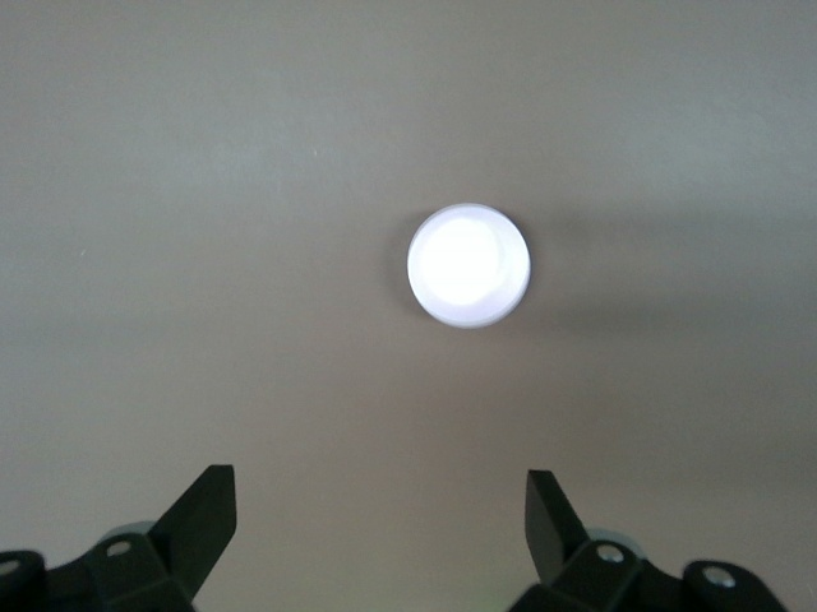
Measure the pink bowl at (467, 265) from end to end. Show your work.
Actual span ≈ 12.9 cm
Opposite edges: (469, 204), (469, 328)
Span in pixels = 328 − 204 = 124 px
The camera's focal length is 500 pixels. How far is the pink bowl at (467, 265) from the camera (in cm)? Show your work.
Distance = focal length × actual span / span in pixels = 500 × 12.9 / 124 = 52.0 cm
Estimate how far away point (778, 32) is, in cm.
46.3
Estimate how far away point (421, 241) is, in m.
0.51
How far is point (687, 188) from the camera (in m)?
0.50
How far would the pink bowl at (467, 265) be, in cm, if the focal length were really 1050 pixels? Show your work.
Distance = focal length × actual span / span in pixels = 1050 × 12.9 / 124 = 109.2 cm
